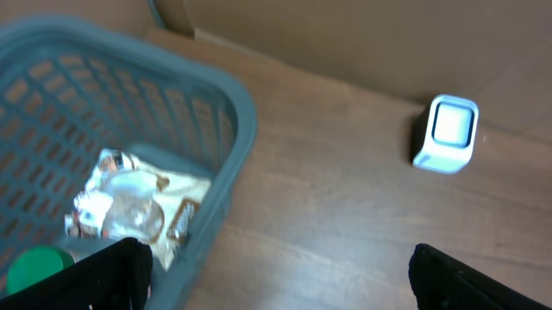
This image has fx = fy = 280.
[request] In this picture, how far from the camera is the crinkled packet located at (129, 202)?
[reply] About 45.0 centimetres
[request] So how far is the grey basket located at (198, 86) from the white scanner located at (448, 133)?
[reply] About 45.8 centimetres
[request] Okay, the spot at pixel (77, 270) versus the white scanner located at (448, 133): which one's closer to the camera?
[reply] The spot at pixel (77, 270)
